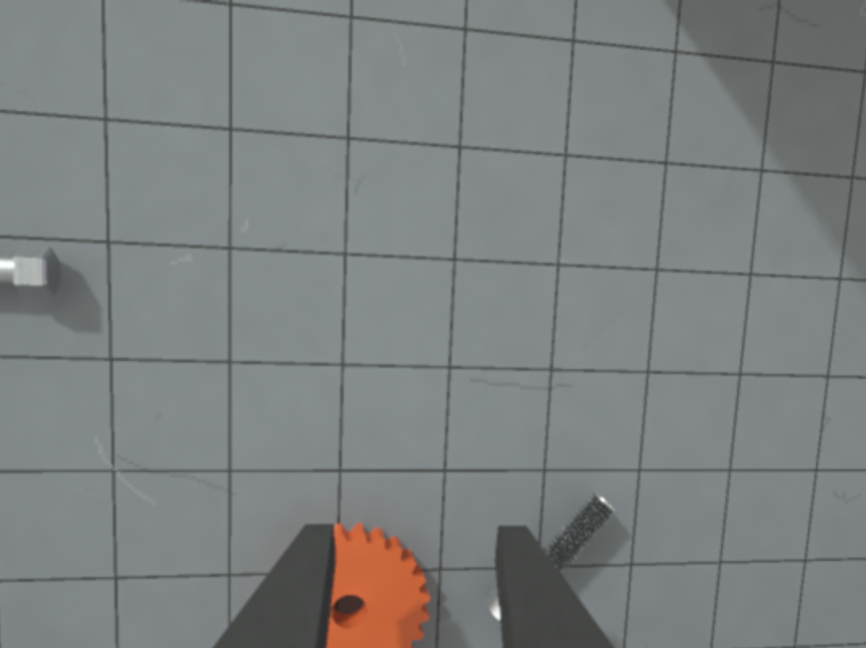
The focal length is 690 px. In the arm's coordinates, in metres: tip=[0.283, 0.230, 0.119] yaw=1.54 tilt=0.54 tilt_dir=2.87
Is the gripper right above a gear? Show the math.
Gear: pixel (383, 606)
Where the gripper would land: (396, 489)
Gap right in the image ≈ -0.003 m
Gap up in the image ≈ -0.027 m
Image right, in the arm's axes = (cos(yaw), sin(yaw)) = (cos(1.54), sin(1.54)) = (0.031, 1.000)
Image up, in the arm's axes = (-sin(yaw), cos(yaw)) = (-1.000, 0.031)
Move = gap right × image right + gap up × image up = -0.003 × (0.031, 1.000) + (-0.027) × (-1.000, 0.031) = (0.027, -0.004) m
Target = tip + move = (0.283, 0.230) + (0.027, -0.004) = (0.310, 0.226) m
Distance to move = √(0.027² + (-0.004)²) = 0.027 m
Lined up (within 0.02 m)? 0.027 ≥ 0.02, so no
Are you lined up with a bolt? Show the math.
Bolt: pixel (566, 542)
Where the gripper would land: (396, 489)
Gap right in the image ≈ 0.041 m
Gap up in the image ≈ -0.013 m
Image right, in the arm's axes = (cos(yaw), sin(yaw)) = (cos(1.54), sin(1.54)) = (0.031, 1.000)
Image up, in the arm's axes = (-sin(yaw), cos(yaw)) = (-1.000, 0.031)
Move = gap right × image right + gap up × image up = 0.041 × (0.031, 1.000) + (-0.013) × (-1.000, 0.031) = (0.014, 0.041) m
Target = tip + move = (0.283, 0.230) + (0.014, 0.041) = (0.297, 0.271) m
Distance to move = √(0.014² + 0.041²) = 0.043 m
Lined up (within 0.02 m)? 0.043 ≥ 0.02, so no
